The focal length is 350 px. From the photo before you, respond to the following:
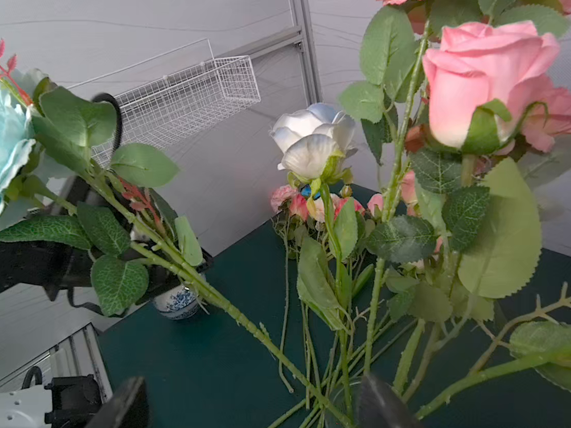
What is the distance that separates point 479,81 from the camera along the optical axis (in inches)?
6.48

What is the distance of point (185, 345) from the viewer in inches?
25.65

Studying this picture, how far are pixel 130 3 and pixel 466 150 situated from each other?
69.5 centimetres

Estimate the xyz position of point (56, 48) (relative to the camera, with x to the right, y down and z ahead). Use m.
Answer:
(-0.418, -0.282, 0.574)

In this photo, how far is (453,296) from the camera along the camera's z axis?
0.216m

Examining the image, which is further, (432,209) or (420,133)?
(432,209)

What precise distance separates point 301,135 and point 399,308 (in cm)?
14.3

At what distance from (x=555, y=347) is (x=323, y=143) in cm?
17.7

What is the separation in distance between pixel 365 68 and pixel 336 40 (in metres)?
0.677

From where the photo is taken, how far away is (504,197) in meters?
0.182

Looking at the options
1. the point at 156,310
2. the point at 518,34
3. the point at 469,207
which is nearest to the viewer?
the point at 518,34

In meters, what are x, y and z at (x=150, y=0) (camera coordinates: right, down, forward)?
(-0.275, -0.404, 0.655)

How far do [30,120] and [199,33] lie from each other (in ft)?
2.183

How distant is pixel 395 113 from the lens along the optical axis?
26.5cm

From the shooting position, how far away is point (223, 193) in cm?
86.7

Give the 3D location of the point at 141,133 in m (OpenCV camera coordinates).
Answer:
(-0.304, -0.159, 0.690)

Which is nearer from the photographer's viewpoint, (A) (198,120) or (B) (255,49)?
(A) (198,120)

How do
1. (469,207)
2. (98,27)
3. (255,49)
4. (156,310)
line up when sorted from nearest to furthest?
(469,207) < (98,27) < (156,310) < (255,49)

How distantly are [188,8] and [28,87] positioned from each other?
64.3 centimetres

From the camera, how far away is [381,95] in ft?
0.838

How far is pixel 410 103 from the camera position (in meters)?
0.246

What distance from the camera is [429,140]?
0.196 meters

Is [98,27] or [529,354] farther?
[98,27]
